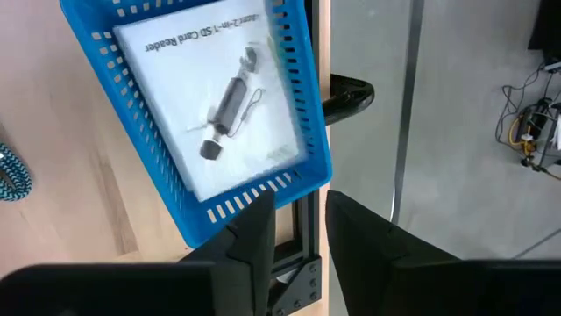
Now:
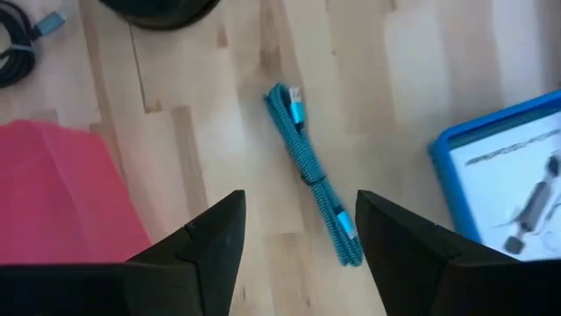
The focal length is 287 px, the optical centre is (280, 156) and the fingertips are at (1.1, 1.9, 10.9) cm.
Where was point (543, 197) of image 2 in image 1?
[238, 96]
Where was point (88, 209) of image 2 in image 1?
out of view
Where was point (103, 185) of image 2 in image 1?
out of view
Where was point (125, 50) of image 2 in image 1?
out of view
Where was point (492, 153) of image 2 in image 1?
[180, 36]
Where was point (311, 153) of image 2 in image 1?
out of view
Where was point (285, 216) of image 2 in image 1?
out of view
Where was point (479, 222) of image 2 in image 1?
[172, 125]
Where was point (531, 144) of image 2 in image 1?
[226, 29]
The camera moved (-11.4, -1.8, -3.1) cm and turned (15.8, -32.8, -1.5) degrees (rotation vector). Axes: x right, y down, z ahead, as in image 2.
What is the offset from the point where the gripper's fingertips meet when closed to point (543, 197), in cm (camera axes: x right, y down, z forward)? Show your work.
Match in image 1: (238, 96)
Lens distortion: small
Corrected for the turn = (238, 96) rotated by (-15.8, 32.8, 1.5) degrees = (412, 178)
Shift in x = 412 - 543 = -131 px
Pixels from centre = 412 - 280 = 132 px
Depth = (focal length * move right - pixels from centre * move ahead) / shift = (287 * (-11.4) - 132 * (-3.1)) / (-131) = (-3271.8 - (-409.2)) / (-131) = -2862.6 / (-131) = 21.9 cm
Right of the camera ≈ 20.3 cm
Down from the camera ≈ 3.2 cm
Offset = (right, down, depth) - fingertips = (20.3, 3.2, 21.9) - (1.1, 1.9, 10.9) = (19.2, 1.3, 11.0) cm
Would the fingertips close on that exact spot? no
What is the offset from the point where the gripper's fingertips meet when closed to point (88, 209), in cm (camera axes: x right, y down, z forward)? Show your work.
Match in image 1: out of view, so can't triangulate
Depth ≈ 22.4 cm
Right of the camera ≈ -15.2 cm
Down from the camera ≈ 4.2 cm
Offset = (right, down, depth) - fingertips = (-15.2, 4.2, 22.4) - (1.1, 1.9, 10.9) = (-16.3, 2.3, 11.5) cm
Would the fingertips close on that exact spot? no
